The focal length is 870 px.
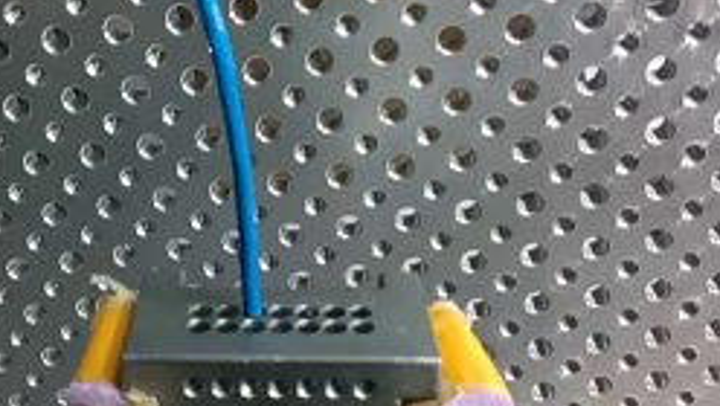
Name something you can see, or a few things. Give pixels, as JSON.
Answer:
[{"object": "connector", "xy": [277, 366]}]

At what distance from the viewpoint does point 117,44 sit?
0.266m

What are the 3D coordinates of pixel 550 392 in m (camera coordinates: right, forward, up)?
(0.070, 0.336, -0.071)

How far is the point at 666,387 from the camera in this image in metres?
0.333

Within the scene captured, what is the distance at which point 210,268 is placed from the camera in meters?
0.308

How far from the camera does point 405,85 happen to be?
10.81 inches

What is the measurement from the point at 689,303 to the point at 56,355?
232 millimetres

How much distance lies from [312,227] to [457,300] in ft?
0.193

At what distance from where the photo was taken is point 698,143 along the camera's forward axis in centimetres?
28.7

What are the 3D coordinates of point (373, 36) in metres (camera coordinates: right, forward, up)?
(0.004, 0.267, 0.051)

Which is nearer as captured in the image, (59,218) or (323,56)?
(323,56)

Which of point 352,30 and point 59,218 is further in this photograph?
point 59,218

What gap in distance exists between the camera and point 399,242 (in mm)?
301

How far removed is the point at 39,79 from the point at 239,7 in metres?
0.070

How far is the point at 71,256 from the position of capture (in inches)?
12.03

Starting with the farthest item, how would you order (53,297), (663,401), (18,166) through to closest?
(663,401) > (53,297) > (18,166)

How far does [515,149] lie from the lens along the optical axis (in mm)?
290
